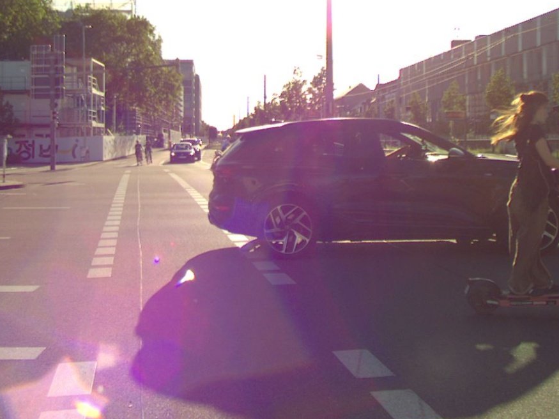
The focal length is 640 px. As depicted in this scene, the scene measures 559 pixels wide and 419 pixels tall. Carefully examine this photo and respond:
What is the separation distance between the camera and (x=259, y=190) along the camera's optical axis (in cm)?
762

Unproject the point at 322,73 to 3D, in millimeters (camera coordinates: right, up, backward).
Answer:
(2562, 8064, -38721)

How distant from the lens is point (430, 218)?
7791 mm

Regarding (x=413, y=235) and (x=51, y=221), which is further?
(x=51, y=221)

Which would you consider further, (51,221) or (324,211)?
(51,221)

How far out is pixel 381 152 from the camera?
8753 millimetres

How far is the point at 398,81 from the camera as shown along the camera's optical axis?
34.7m

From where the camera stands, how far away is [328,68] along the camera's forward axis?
34.2m

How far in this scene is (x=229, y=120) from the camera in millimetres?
7752

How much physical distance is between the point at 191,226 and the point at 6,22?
59504 millimetres

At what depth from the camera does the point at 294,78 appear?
48729mm

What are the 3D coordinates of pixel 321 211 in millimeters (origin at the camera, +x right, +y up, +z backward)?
(468, -9, -7600)

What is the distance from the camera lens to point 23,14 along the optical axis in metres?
59.4

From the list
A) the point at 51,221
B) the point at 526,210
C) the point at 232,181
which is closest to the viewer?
the point at 526,210

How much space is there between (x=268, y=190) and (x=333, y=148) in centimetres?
157

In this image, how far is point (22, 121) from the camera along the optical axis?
5269cm

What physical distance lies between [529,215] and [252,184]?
10.7 feet

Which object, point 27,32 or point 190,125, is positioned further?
point 27,32

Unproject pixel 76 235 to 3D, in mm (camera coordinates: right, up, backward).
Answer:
(-3059, -389, -9399)

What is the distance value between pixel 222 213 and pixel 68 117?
51747mm

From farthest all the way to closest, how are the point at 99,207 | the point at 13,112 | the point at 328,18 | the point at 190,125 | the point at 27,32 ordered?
the point at 27,32 → the point at 13,112 → the point at 328,18 → the point at 99,207 → the point at 190,125

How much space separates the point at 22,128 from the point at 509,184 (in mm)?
53723

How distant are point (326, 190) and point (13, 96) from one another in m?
51.5
